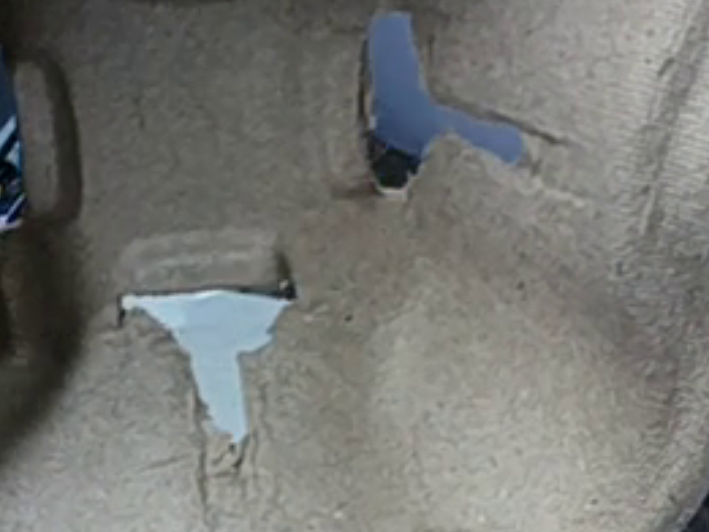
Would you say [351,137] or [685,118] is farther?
[351,137]

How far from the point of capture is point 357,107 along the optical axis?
10.7 cm

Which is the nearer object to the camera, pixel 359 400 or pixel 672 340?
pixel 672 340

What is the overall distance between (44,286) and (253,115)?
0.032 m

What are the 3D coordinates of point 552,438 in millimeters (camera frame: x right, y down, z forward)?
(21, 18, 95)

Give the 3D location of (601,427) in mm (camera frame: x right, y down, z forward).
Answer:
(25, 16, 91)

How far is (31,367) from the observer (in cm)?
10.3

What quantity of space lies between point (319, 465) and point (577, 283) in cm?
3.5

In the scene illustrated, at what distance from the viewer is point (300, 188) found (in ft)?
0.359

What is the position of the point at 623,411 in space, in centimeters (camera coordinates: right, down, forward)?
(2.7, 1.4, 8.9)

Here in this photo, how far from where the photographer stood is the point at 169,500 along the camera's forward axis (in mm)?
97

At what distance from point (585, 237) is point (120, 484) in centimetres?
5.5

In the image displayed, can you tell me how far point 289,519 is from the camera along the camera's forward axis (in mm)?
97

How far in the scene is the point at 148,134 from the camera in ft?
0.344

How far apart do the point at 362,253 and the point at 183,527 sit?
0.038 metres

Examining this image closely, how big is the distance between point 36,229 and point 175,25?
0.029 metres

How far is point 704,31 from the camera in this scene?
72 mm

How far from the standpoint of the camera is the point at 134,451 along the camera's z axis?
10.0 cm

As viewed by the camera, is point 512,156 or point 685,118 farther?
point 512,156

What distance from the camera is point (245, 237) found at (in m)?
0.110
